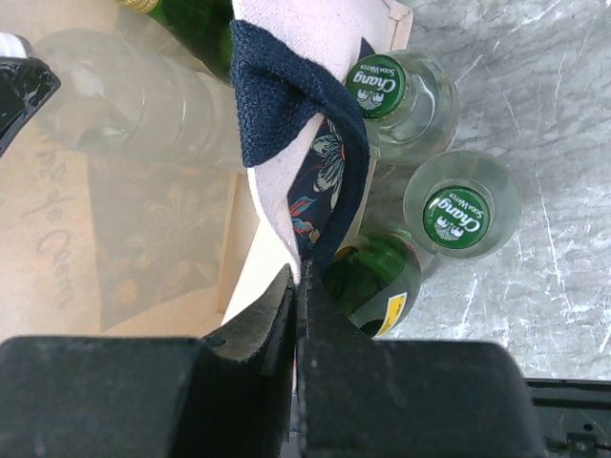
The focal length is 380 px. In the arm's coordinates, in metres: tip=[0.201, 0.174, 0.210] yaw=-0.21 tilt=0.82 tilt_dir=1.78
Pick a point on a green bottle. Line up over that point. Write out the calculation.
Green bottle: at (372, 279)
Going straight down, the gripper lands at: (402, 217)
Offset right in the picture ≈ 0.003 m
Offset up in the picture ≈ -0.028 m
Picture right, in the arm's axes = (cos(yaw), sin(yaw)) = (cos(-0.21), sin(-0.21)) = (0.978, -0.208)
Picture up, in the arm's axes = (-sin(yaw), cos(yaw)) = (0.208, 0.978)
Move = offset right × picture right + offset up × picture up = 0.003 × (0.978, -0.208) + (-0.028) × (0.208, 0.978) = (-0.003, -0.028) m
New position = tip + move = (0.201, 0.174) + (-0.003, -0.028) = (0.198, 0.146) m
Distance to move = √((-0.003)² + (-0.028)²) = 0.028 m
Lined up already (within 0.02 m)? 0.028 ≥ 0.02, so no
